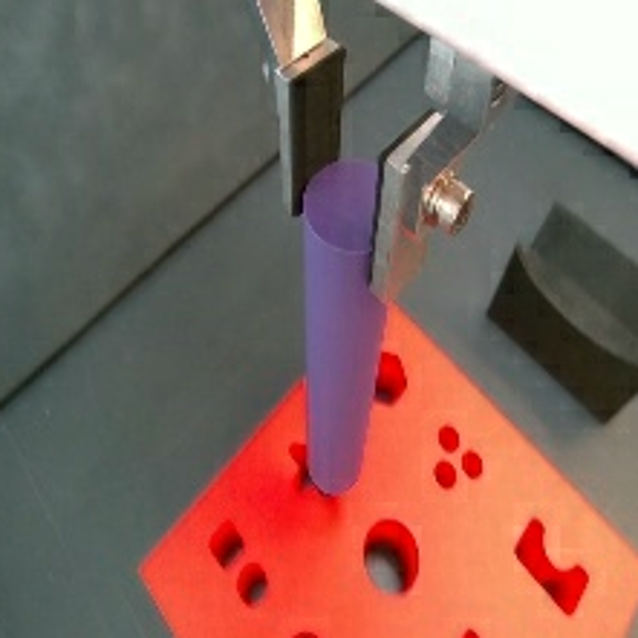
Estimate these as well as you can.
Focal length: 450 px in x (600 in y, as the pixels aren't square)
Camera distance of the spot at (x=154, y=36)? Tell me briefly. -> About 40.8 cm from the camera.
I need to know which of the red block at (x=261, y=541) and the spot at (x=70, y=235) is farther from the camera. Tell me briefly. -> The spot at (x=70, y=235) is deeper.
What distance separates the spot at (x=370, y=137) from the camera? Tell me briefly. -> That's 50.6 cm.
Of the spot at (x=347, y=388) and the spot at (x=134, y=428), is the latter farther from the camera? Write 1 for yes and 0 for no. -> 1
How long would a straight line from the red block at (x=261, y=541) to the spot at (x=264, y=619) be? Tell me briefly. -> Straight line: 3.4 cm.
